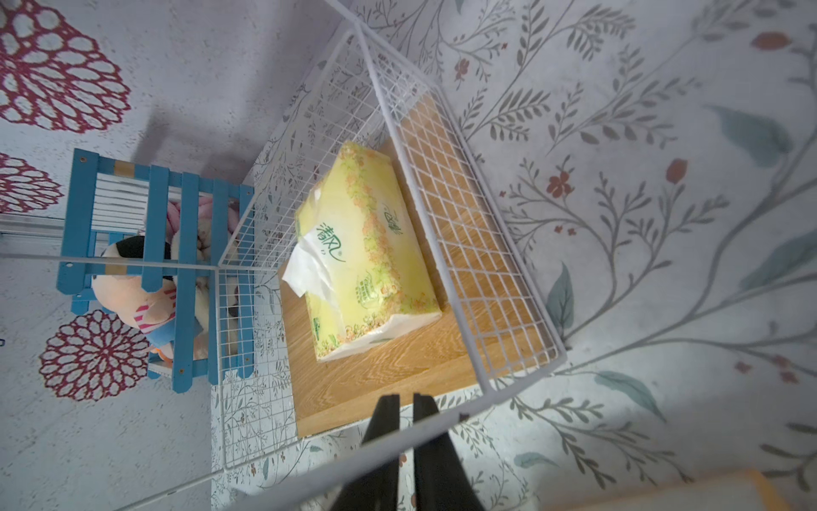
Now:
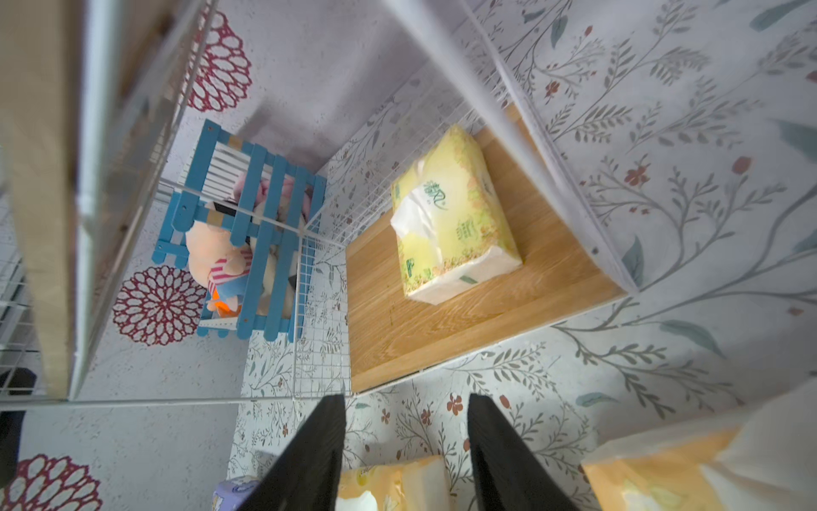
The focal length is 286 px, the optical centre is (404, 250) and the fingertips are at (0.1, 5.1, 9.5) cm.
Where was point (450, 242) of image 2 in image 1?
[350, 306]
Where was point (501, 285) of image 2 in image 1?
[424, 335]
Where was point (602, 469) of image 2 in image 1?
out of view
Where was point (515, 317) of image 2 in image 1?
[440, 375]
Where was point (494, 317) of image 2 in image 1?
[420, 373]
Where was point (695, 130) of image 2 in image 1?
[621, 122]
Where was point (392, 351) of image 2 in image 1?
[329, 398]
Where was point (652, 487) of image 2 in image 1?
out of view
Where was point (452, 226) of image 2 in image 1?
[351, 285]
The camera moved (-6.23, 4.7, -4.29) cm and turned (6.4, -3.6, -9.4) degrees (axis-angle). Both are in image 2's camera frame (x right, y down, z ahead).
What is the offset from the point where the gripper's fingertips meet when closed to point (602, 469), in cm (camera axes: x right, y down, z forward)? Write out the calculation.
In image 1: out of view, so can't triangulate
Estimated depth ≈ 13.3 cm
Right of the camera ≈ 9.2 cm
Down from the camera ≈ 9.5 cm
Offset = (right, down, depth) − fingertips = (9.2, 9.5, 13.3) − (0.1, 5.1, 9.5) = (9.1, 4.4, 3.8) cm
If I closed now, would that point be between the fingertips? no
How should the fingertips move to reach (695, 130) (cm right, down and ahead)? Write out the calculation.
In image 1: (621, 122)
Lens distortion: small
With the camera's turn undone = (621, 122) rotated by (-6.4, 3.6, 9.4) degrees = (658, 191)
Shift in y = 191 − 130 = 61 px
Pixels from centre = 191 − 250 = -59 px
Depth = (focal length × move down − pixels from centre × move ahead) / shift = (286 × 4.7 − (-59) × (-4.29)) / 61 = (1344.2 − 253.11) / 61 = 1091.09 / 61 = 17.9 cm
Right of the camera ≈ 18.3 cm
Down from the camera ≈ -7.1 cm
Offset = (right, down, depth) − fingertips = (18.3, -7.1, 17.9) − (0.1, 5.1, 9.5) = (18.2, -12.2, 8.4) cm
If I closed now, would that point be between the fingertips? no
